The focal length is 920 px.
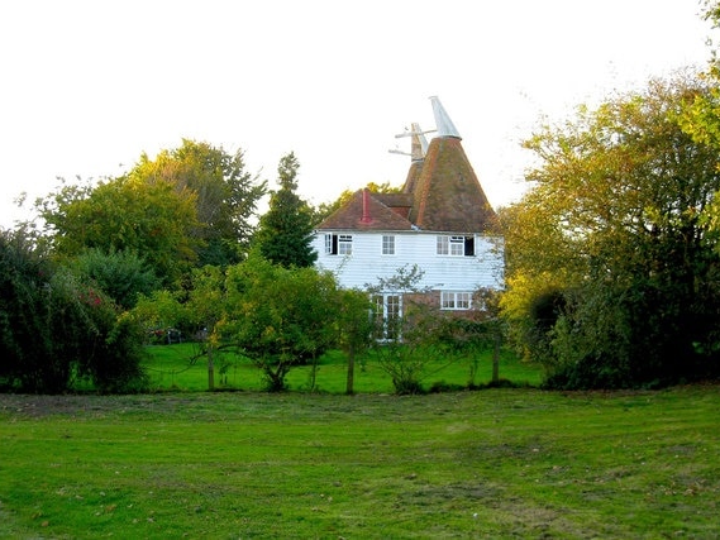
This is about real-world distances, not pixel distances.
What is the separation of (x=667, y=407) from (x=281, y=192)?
34.0 meters

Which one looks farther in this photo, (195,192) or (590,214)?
(195,192)

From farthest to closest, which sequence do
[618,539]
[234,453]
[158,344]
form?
[158,344], [234,453], [618,539]

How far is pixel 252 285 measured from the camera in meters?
23.0

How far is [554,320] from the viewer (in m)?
26.5

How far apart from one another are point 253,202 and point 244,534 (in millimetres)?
67069

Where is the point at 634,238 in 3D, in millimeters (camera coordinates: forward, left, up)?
(23949, -7154, 824)

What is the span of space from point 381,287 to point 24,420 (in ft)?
31.8

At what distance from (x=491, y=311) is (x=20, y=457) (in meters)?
24.0

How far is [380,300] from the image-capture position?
25292mm

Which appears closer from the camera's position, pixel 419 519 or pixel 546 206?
pixel 419 519

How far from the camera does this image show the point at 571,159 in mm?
24436

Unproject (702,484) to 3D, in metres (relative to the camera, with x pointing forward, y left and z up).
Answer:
(11.41, -4.26, -2.67)

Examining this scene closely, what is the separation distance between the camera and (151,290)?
37.3 metres

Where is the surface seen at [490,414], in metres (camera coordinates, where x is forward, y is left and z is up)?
(18.67, -2.64, -2.92)

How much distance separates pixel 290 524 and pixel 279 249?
39.2 m

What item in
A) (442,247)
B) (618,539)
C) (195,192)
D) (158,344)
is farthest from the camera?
(195,192)

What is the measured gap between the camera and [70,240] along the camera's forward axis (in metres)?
44.0

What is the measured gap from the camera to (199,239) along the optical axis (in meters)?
58.8

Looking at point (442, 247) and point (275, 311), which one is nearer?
point (275, 311)

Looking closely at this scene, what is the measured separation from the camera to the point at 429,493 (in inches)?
452

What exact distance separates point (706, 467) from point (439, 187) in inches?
1520

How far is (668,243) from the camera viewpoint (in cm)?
2327
